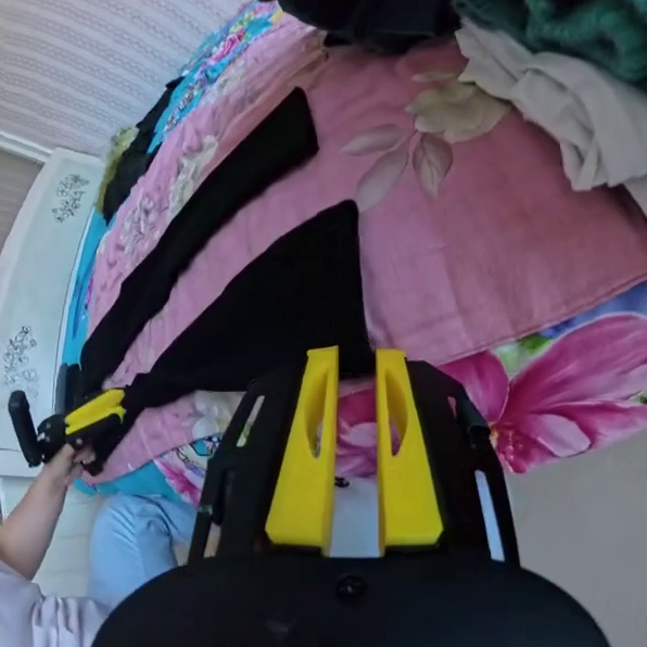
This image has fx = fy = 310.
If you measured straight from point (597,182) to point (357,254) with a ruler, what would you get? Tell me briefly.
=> Best guess: 18.7 cm.
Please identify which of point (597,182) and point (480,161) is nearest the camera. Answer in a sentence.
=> Point (597,182) is nearer.
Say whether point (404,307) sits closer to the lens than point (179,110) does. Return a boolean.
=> true
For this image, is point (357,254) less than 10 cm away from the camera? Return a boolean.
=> false
